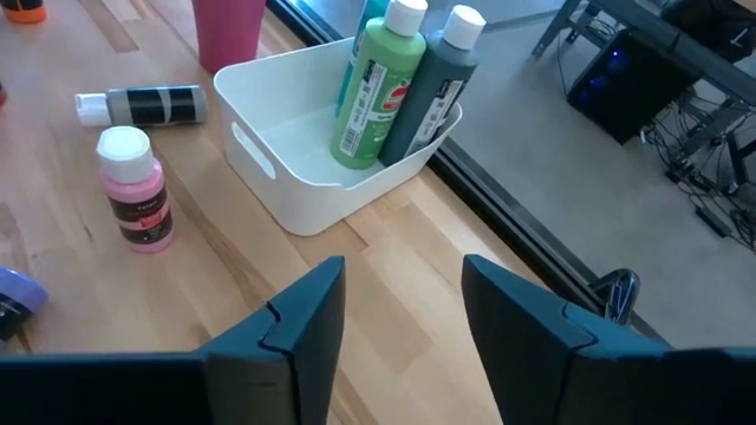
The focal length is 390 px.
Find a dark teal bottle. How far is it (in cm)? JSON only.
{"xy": [450, 59], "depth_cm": 30.3}
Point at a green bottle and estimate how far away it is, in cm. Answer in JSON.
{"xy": [392, 47], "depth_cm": 28.8}
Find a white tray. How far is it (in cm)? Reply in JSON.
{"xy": [277, 90], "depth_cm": 35.8}
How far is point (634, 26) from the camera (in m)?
2.107
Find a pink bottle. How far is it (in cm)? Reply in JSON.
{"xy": [132, 177], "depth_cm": 22.1}
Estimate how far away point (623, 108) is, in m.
2.218
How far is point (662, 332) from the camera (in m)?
1.518
